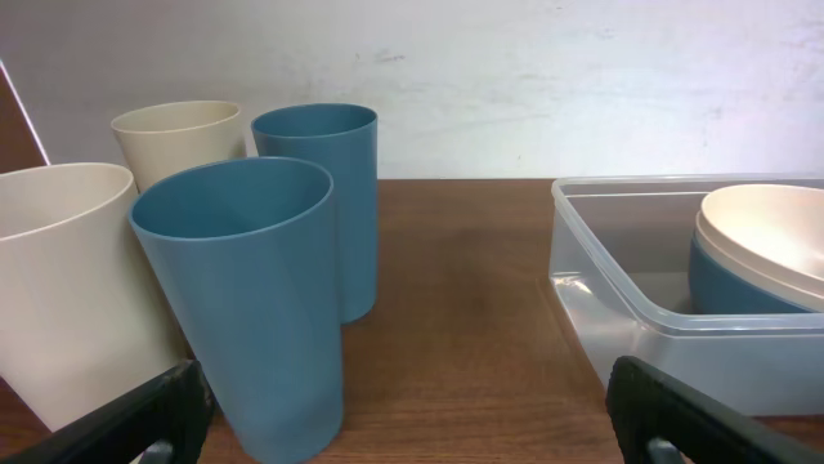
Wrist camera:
### Suppose you stand behind the camera facing the same way. Which shoulder, left or right, is the blue bowl at (725, 295) closer to?
right

### Turn this picture through a full turn: is the container at (744, 356) then on the right or left of it?
right

### If the blue bowl at (725, 295) were pushed sideways toward the image's middle, would it go left or right?
left

